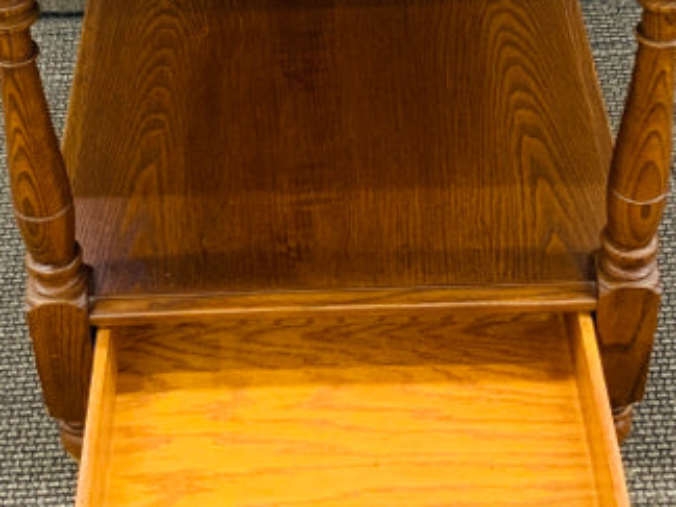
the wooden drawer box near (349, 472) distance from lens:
140.9 centimeters
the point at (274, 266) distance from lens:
145.6 centimeters
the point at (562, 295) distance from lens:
144.0 centimeters
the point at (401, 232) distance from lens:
147.8 centimeters
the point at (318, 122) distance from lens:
157.7 centimeters
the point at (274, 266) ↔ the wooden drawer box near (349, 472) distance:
16.2 centimeters
